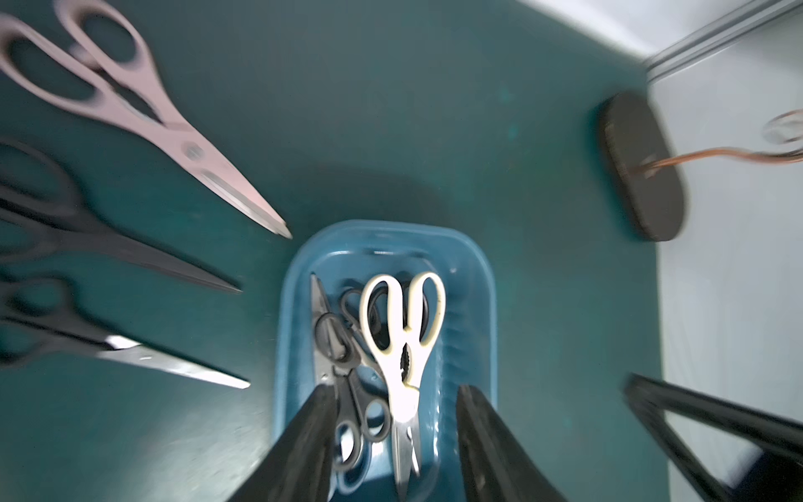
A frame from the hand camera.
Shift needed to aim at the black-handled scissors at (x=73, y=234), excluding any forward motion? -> 0.206 meters left, 0.013 meters up
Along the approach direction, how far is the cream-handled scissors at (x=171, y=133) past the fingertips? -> Approximately 0.150 meters
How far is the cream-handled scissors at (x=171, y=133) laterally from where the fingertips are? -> 0.161 meters left
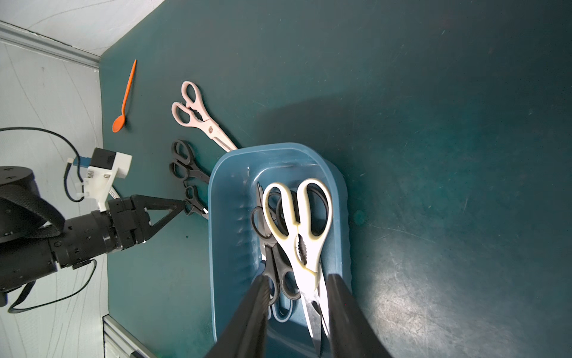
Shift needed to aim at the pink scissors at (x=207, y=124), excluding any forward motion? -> 0.139 meters left, 0.009 meters up
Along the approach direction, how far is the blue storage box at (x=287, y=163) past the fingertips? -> Approximately 0.182 meters
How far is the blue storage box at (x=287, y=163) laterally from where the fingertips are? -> 0.004 meters left
